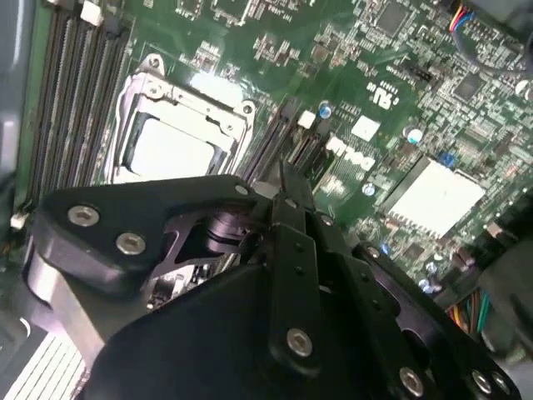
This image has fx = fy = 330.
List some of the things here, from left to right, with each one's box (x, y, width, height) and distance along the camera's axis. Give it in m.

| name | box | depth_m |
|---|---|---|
| green motherboard | [17, 0, 516, 280] | 0.200 |
| black memory slot | [27, 12, 40, 190] | 0.168 |
| black memory slot | [37, 18, 39, 180] | 0.196 |
| black memory slot | [43, 18, 44, 174] | 0.173 |
| black memory slot | [58, 28, 37, 160] | 0.186 |
| black memory slot | [65, 32, 42, 155] | 0.174 |
| black memory slot | [74, 41, 40, 145] | 0.179 |
| black memory slot | [82, 34, 45, 151] | 0.186 |
| black memory slot | [239, 98, 59, 84] | 0.203 |
| black memory slot | [294, 138, 29, 37] | 0.198 |
| multicolored wire bundle | [448, 290, 42, 47] | 0.227 |
| multicolored wire bundle | [450, 5, 25, 27] | 0.150 |

